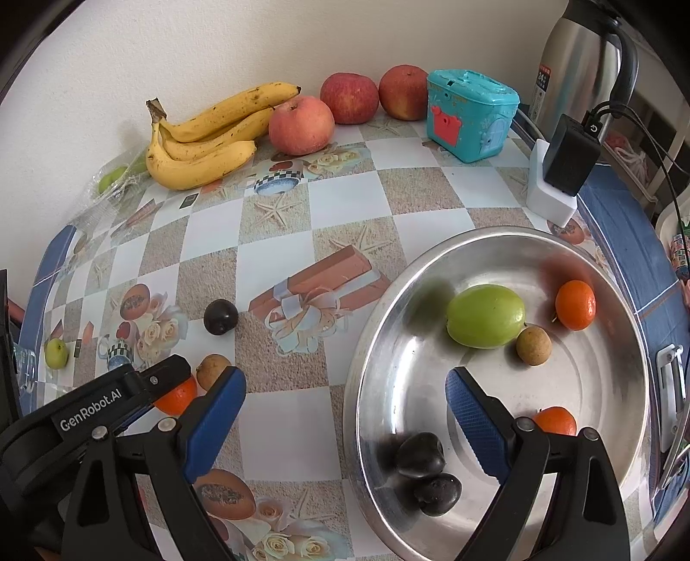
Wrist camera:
farther of the spot at <268, 474> and the spot at <269, 296>: the spot at <269, 296>
which nearer the spot at <164, 319> vs the spot at <355, 453>: the spot at <355, 453>
the spot at <249, 374> camera range: 16.9cm
the spot at <222, 307> z distance from camera: 17.2cm
depth reading for the spot at <550, 426>: 10.2cm
